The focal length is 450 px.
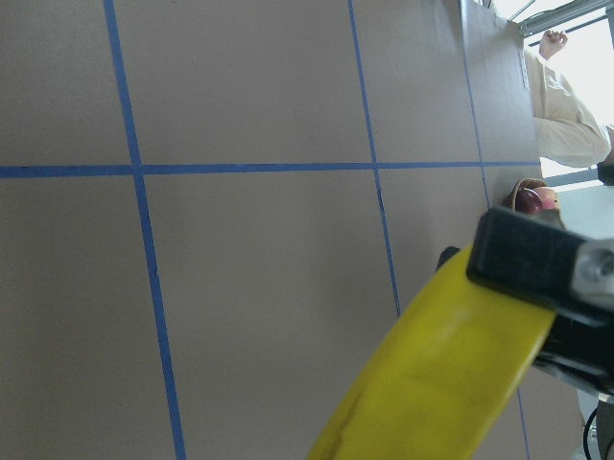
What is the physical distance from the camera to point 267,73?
57.0 centimetres

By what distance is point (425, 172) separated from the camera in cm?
81.7

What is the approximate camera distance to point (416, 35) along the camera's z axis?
85.0 cm

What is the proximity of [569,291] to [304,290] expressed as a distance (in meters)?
0.47

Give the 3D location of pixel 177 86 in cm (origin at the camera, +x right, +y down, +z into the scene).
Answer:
(-13.9, -15.6, 47.8)

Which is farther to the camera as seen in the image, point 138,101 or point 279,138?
point 279,138

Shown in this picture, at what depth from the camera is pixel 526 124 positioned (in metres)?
1.22

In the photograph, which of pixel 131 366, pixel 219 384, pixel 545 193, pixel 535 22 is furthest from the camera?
pixel 535 22

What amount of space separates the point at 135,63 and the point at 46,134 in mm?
119

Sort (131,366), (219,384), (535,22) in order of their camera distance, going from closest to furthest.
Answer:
(131,366) < (219,384) < (535,22)

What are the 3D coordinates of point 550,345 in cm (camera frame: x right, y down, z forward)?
(7.9, 3.7, 14.4)

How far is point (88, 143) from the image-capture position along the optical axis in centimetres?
40.7

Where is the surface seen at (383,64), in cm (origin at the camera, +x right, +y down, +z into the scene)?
(13.0, -28.6, 76.0)

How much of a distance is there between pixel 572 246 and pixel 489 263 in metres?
0.02

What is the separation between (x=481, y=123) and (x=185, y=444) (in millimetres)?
897

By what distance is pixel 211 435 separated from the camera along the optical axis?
0.46 m

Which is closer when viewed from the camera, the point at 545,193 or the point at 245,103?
the point at 245,103

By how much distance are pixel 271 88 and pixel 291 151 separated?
0.08 meters

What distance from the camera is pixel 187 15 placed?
49.7 centimetres

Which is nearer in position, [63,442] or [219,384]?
[63,442]

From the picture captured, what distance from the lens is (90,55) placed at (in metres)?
0.42

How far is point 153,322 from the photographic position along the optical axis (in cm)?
43.0
